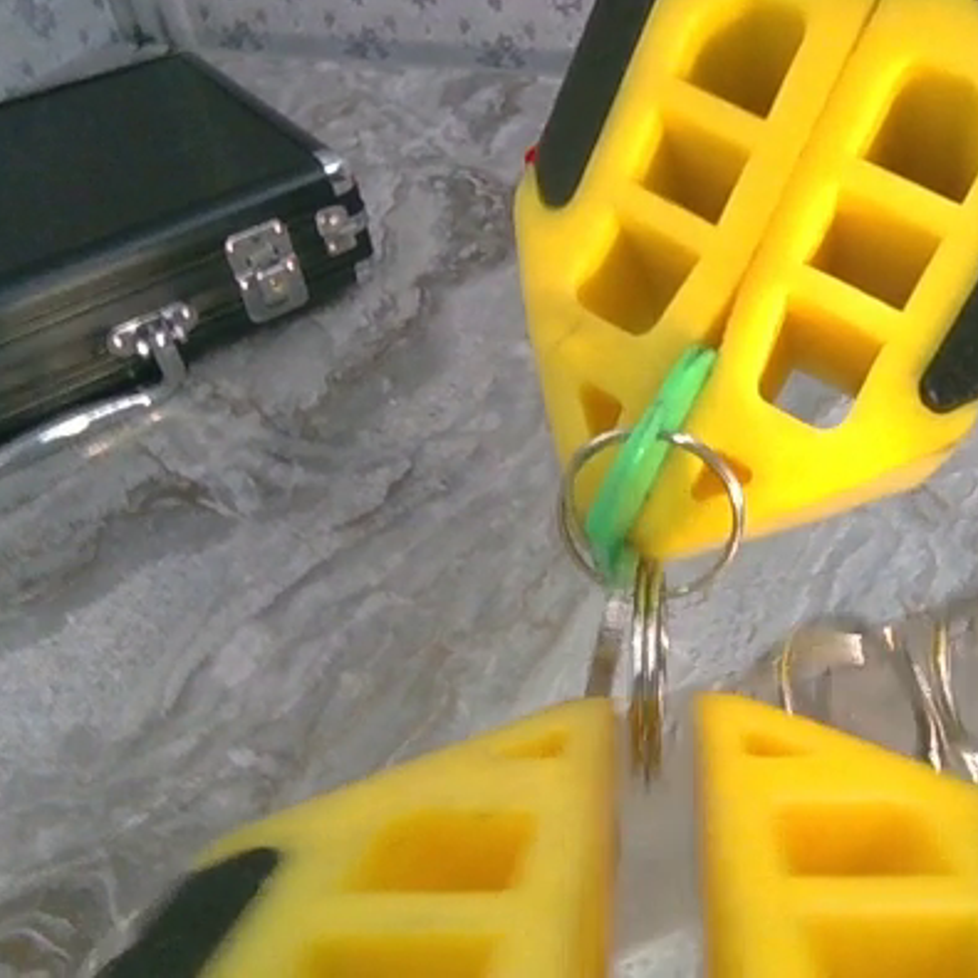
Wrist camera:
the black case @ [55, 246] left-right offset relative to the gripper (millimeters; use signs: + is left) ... +231
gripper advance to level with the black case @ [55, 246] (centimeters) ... 29.1
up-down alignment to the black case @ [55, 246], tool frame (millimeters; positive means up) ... -41
